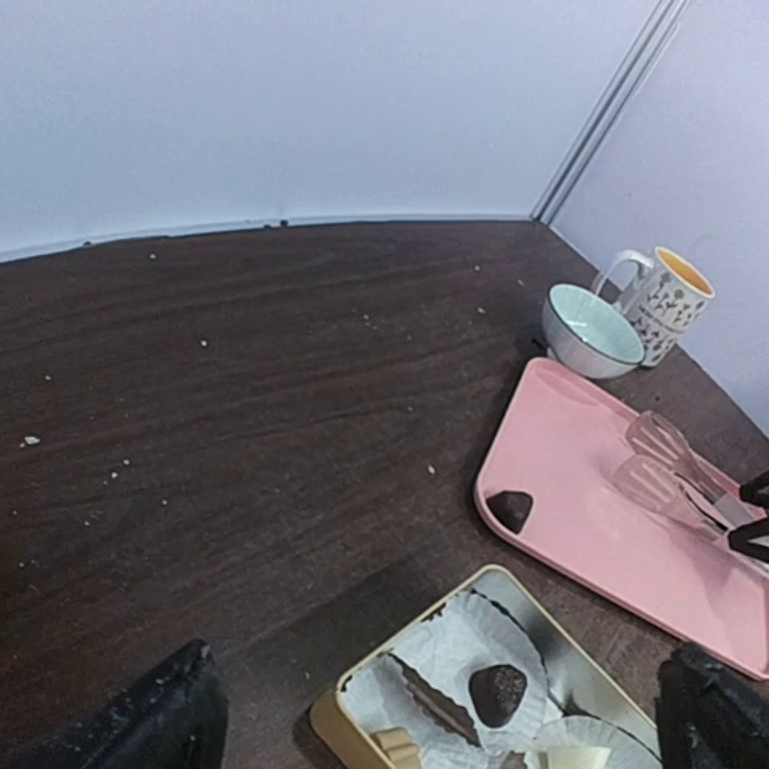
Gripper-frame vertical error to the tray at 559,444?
12.5 cm down
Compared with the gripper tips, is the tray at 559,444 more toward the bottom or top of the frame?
top
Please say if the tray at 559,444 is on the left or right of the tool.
right
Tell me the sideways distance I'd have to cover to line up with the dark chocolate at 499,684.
3.0 cm right
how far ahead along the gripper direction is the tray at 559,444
31.8 cm
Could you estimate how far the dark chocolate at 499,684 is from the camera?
24.8 cm
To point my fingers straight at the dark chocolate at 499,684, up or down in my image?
down
